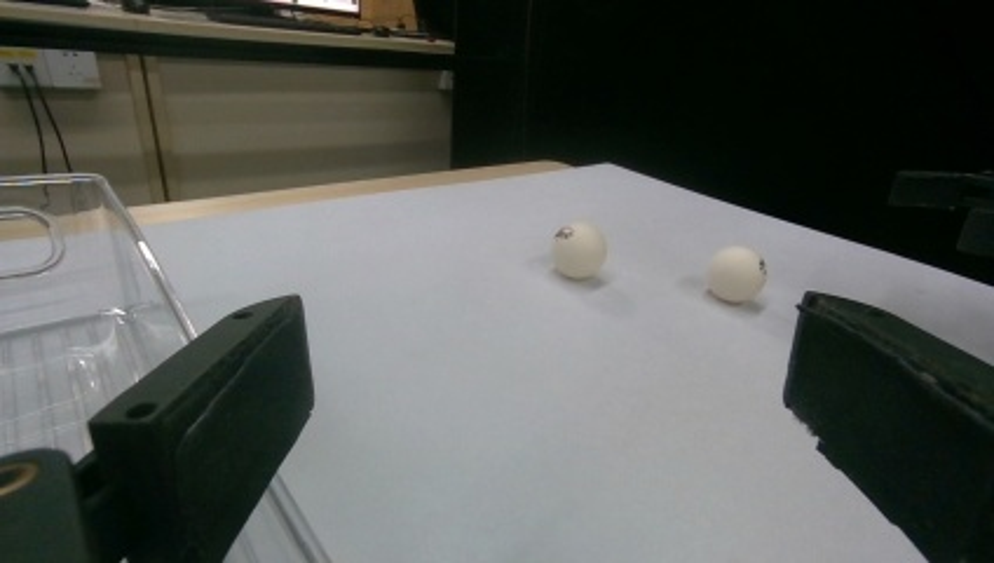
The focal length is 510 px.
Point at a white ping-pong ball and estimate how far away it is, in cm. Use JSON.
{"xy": [737, 270], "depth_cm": 34.6}
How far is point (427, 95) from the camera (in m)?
1.760
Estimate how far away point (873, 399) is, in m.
0.067
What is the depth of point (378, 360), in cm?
26.0
